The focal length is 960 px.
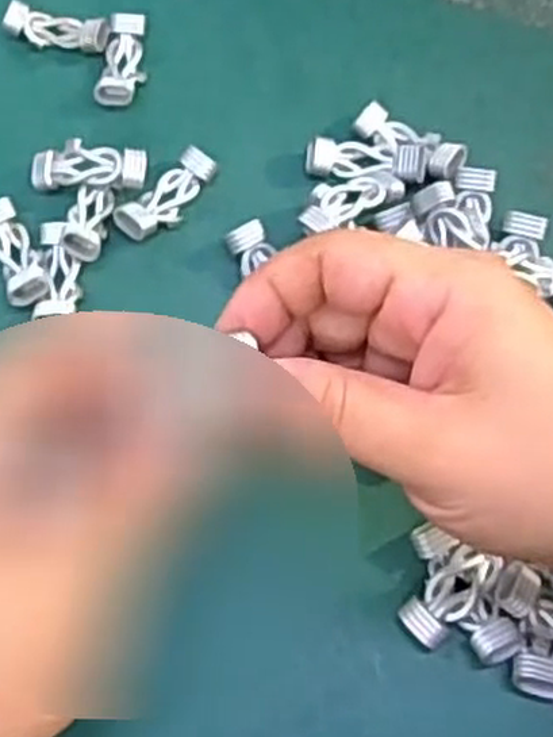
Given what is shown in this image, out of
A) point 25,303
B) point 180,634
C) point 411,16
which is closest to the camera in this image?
point 180,634

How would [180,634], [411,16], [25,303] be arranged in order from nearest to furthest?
[180,634] < [25,303] < [411,16]

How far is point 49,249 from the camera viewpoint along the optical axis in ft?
1.154

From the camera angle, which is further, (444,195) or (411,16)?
(411,16)

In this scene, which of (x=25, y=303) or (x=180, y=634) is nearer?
(x=180, y=634)

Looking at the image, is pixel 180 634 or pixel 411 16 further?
pixel 411 16

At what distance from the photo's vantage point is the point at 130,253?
0.355m

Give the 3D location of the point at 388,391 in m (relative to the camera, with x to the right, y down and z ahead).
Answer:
(0.027, 0.005, 0.243)

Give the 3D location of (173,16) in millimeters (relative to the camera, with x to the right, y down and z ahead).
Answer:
(-44, -152, 397)

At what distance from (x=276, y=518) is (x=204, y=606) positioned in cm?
3.6

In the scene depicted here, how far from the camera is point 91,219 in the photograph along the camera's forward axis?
0.353 metres

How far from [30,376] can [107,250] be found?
4.91 inches

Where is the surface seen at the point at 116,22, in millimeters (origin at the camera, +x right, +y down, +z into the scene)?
(-67, -145, 385)

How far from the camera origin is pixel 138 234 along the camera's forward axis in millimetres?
351

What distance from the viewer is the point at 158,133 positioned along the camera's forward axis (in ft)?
1.225

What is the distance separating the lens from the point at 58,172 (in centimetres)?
35.6

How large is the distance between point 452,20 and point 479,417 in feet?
0.768

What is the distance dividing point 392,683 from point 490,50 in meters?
0.250

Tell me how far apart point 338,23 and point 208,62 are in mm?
59

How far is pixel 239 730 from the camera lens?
30.3cm

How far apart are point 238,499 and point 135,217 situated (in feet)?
0.366

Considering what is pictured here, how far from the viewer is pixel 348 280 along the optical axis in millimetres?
247

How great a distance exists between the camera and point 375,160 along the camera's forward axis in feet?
1.214
